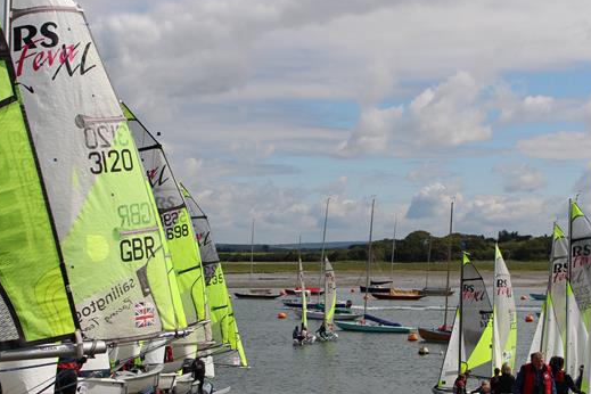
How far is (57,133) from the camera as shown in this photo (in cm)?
1568

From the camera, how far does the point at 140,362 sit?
87.8 feet

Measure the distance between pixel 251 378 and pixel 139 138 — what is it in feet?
65.5

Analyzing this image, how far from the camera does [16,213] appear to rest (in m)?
8.28

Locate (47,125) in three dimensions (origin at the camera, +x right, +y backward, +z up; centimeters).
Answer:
(-345, -1565, 99)

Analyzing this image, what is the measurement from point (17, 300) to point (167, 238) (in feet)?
60.9

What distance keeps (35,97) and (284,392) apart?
2525 cm

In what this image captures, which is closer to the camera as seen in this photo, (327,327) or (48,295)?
(48,295)

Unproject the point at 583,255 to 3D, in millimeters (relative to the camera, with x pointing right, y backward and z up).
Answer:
(7039, -26798, -1431)

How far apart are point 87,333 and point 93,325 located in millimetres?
138

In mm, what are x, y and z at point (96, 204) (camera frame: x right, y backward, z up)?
(-2793, -15720, -106)

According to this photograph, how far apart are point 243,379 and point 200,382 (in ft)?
53.6

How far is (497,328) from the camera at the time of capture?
29899 millimetres

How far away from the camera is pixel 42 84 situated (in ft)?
51.3

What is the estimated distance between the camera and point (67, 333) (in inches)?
337

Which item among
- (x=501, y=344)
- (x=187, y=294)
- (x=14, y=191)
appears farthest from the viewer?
(x=501, y=344)

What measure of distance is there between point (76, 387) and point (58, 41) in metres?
5.34

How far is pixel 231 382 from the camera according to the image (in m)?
42.1

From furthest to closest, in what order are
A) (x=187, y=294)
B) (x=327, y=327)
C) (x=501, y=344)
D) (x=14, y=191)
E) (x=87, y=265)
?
(x=327, y=327) > (x=501, y=344) > (x=187, y=294) > (x=87, y=265) > (x=14, y=191)

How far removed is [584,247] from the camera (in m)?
26.9

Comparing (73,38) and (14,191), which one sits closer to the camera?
(14,191)

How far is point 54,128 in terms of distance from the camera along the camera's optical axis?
15688mm

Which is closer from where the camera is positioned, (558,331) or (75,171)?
(75,171)
